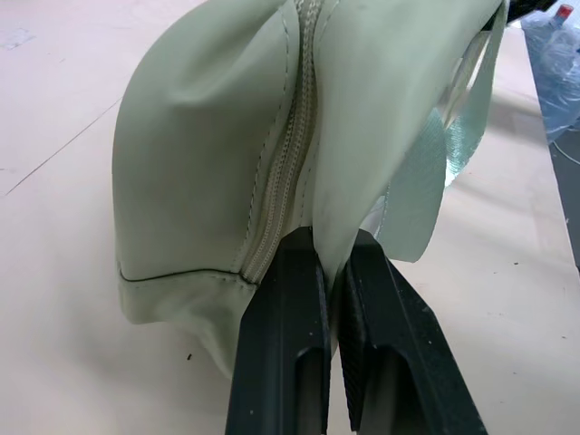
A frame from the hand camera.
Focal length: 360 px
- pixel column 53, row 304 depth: 19.0 cm
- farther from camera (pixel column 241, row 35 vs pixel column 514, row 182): pixel column 514, row 182
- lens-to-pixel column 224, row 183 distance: 9.8 cm
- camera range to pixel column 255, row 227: 10.7 cm
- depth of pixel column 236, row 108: 8.6 cm
